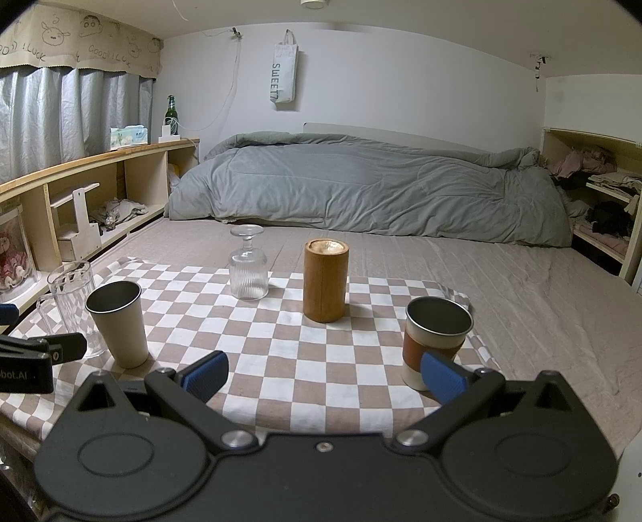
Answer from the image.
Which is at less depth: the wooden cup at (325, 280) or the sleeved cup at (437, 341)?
The sleeved cup is closest.

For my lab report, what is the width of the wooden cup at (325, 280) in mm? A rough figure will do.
It's about 65mm across.

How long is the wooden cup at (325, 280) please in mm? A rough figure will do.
It's about 134mm long.

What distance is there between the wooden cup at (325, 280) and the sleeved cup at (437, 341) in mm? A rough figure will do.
About 199mm, straight-line.

